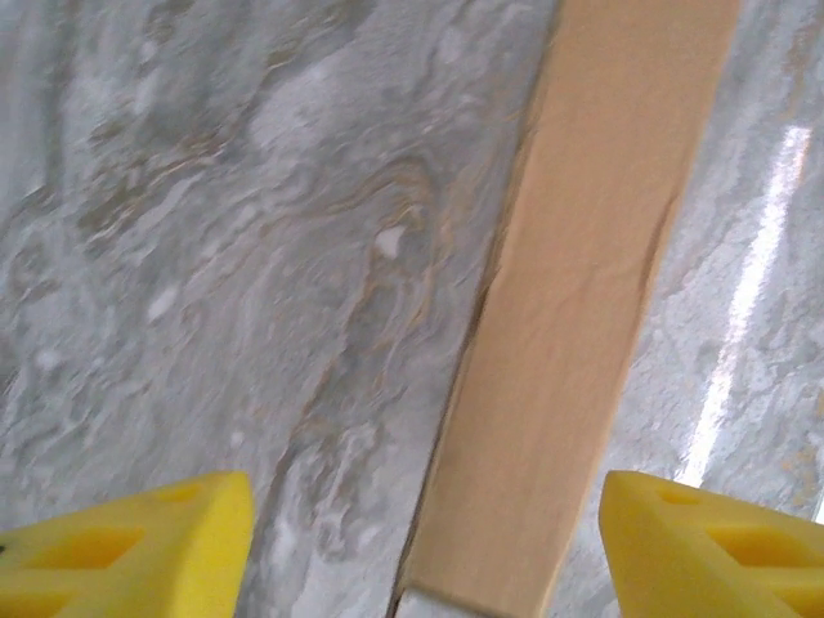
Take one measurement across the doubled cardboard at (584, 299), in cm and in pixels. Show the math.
Real size: about 4.9 cm
Opposite edges: (493, 273), (642, 316)
Size in the image = sqrt((642 - 493)^2 + (316 - 273)^2) = 155 px
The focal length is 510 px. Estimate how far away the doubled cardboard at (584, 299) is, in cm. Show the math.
Distance from the camera = focal length * real size / size in the image = 510 * 4.9 / 155 = 16.1 cm
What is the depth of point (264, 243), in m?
0.356
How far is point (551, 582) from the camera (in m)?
0.164
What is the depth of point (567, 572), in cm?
32.1
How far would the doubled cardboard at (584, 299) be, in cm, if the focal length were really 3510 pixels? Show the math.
Distance from the camera = focal length * real size / size in the image = 3510 * 4.9 / 155 = 111.0 cm
